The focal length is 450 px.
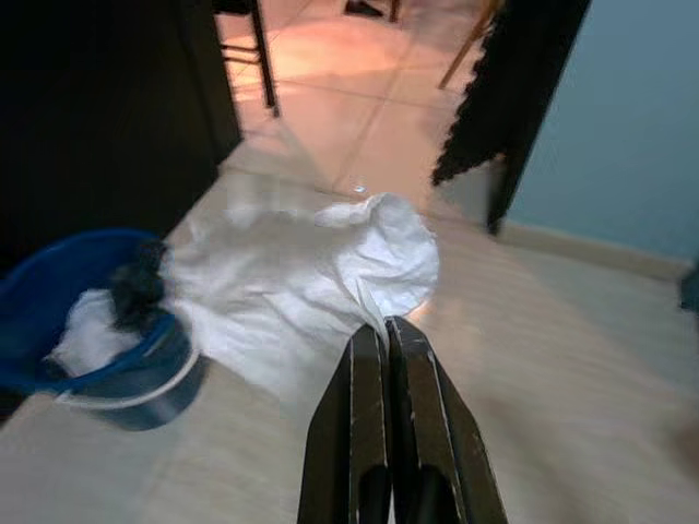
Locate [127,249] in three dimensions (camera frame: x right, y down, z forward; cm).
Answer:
(-40.6, -1.7, 79.3)

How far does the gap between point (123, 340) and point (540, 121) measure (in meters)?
0.891

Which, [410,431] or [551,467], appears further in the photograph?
[551,467]

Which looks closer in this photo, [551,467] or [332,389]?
[332,389]

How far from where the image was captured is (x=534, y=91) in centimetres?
87.9

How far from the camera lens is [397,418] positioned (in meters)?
0.074

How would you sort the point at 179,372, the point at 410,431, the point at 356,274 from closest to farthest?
the point at 410,431
the point at 356,274
the point at 179,372

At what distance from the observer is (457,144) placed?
1135mm

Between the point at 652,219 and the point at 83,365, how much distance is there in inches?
46.68

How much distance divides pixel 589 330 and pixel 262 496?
761 millimetres

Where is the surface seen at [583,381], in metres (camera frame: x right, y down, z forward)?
(0.471, 0.252, 0.913)

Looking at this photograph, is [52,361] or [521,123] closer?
[52,361]

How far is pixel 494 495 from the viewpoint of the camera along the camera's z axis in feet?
0.280

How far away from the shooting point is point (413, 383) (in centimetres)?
7.5

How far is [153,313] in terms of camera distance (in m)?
0.796

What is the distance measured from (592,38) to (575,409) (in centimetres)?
68.7

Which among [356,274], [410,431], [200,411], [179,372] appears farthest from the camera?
[200,411]

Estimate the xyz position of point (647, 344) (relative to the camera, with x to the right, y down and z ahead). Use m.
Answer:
(0.635, 0.186, 0.964)

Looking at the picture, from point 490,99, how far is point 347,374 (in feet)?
3.537

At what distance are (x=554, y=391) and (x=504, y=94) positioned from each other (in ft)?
2.188

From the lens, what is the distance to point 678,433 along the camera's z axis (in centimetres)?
85.7

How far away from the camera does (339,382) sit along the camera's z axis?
0.078m

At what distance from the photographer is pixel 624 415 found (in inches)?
34.43
